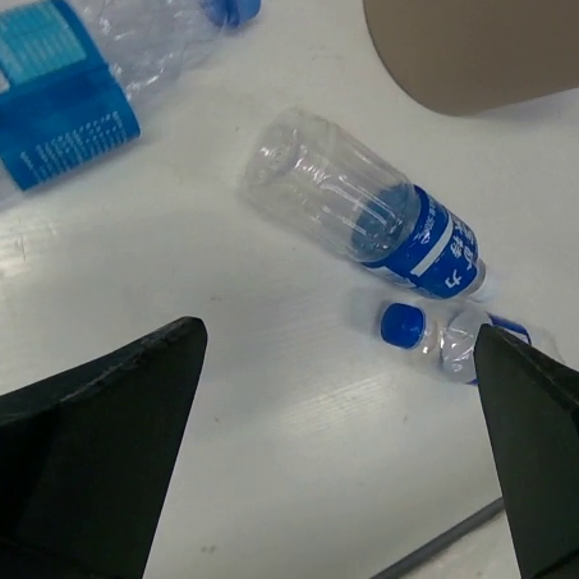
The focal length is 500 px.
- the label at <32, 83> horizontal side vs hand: left
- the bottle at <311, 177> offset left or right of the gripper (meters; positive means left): 0.02
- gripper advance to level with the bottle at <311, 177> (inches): 5
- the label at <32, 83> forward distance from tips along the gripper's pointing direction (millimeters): 121
